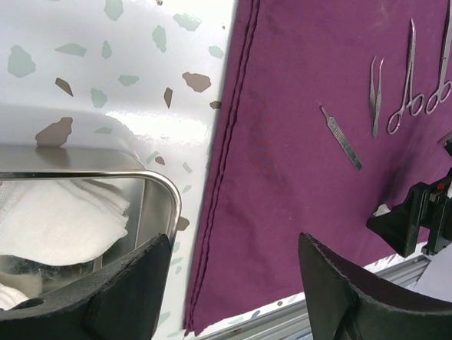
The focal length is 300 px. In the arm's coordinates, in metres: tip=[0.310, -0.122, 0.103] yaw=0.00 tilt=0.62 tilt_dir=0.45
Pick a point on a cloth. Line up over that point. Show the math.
Cloth: pixel (284, 181)
Going straight down, the gripper lands at: (168, 161)
Error right in the picture: about 0.108 m
Error up in the picture: about -0.052 m
Picture right, in the arm's axes = (cos(yaw), sin(yaw)) = (cos(0.00), sin(0.00)) = (1.000, 0.000)
Picture up, in the arm's axes = (-sin(yaw), cos(yaw)) = (0.000, 1.000)
Move = error right * picture right + error up * picture up = 0.108 * (1.000, 0.000) + (-0.052) * (0.000, 1.000) = (0.108, -0.052) m
Target = tip + move = (0.310, -0.122) + (0.108, -0.052) = (0.418, -0.174) m
Distance to move = sqrt(0.108^2 + (-0.052)^2) = 0.120 m
Lined up before the move (within 0.02 m)? 0.120 >= 0.02, so no
